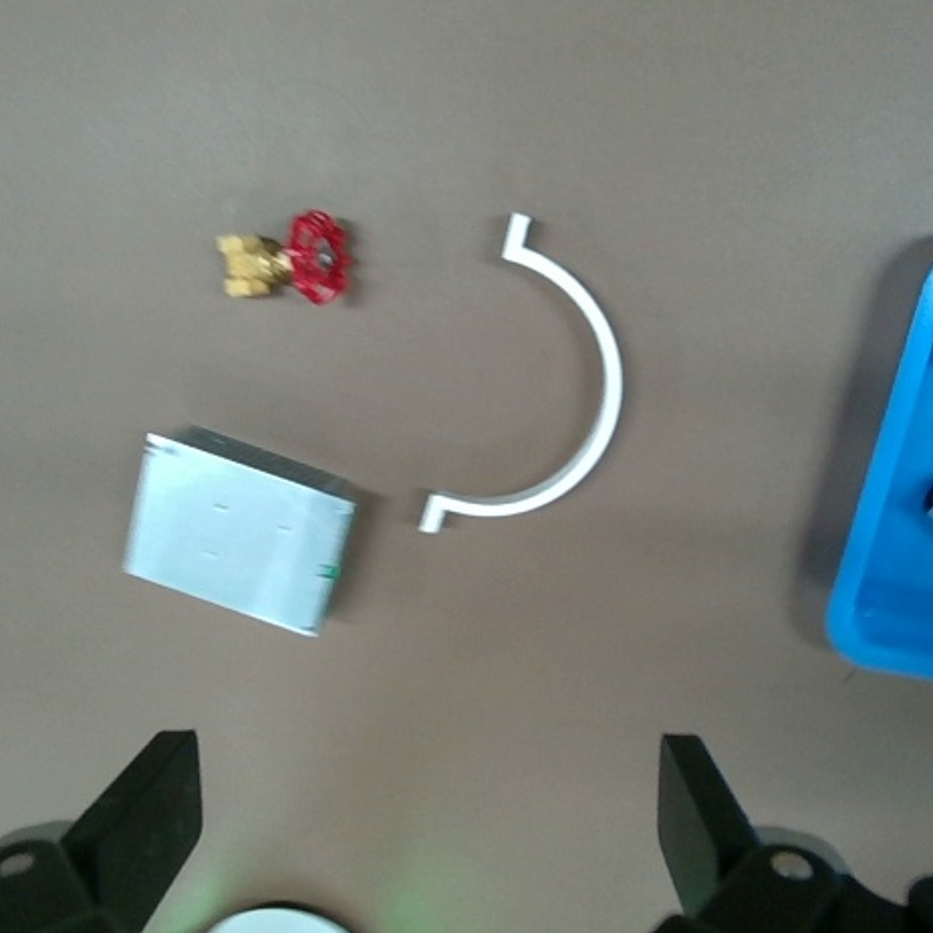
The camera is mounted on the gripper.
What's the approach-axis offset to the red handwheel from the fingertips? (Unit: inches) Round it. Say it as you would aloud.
eleven inches
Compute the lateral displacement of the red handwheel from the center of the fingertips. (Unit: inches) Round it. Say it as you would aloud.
left: three inches
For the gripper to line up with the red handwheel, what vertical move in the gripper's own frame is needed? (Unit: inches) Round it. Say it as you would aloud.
up: seven inches
